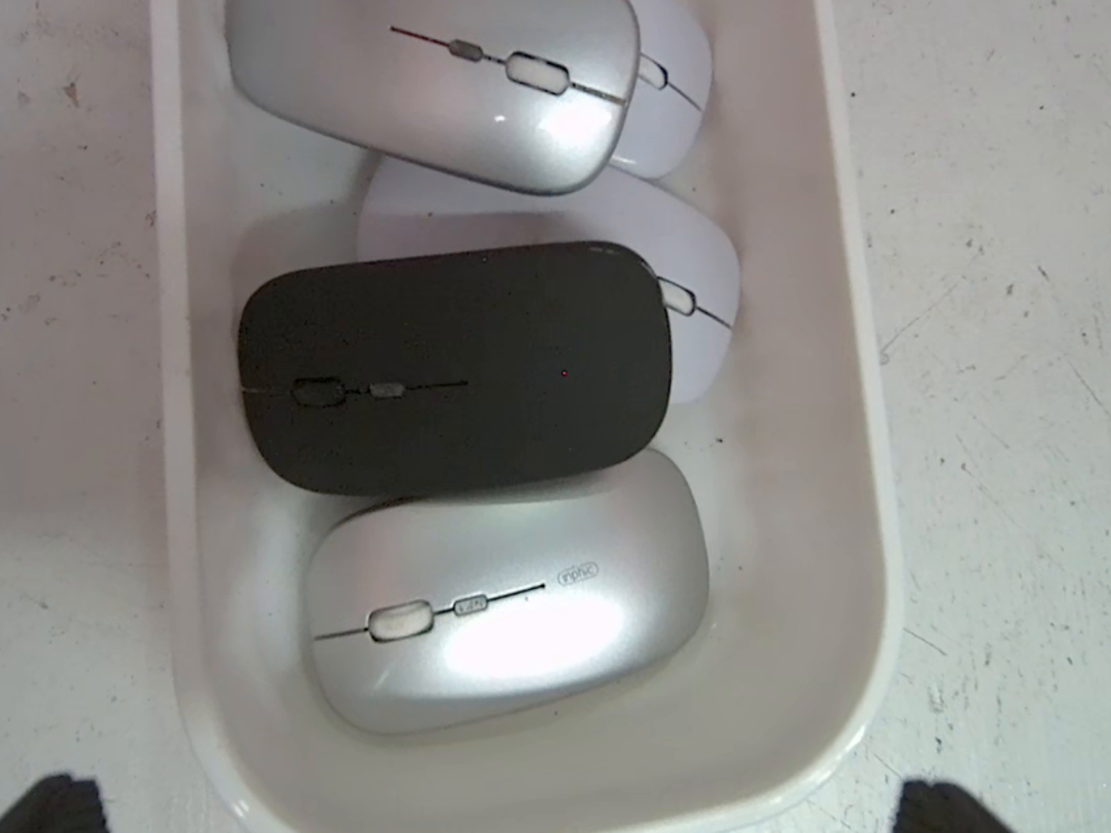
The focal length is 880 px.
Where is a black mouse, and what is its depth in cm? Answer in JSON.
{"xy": [451, 370], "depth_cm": 21.8}
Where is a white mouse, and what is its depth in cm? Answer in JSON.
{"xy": [424, 212], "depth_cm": 23.9}
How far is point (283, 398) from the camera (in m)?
0.223
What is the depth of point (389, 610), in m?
0.224
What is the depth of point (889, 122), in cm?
29.8
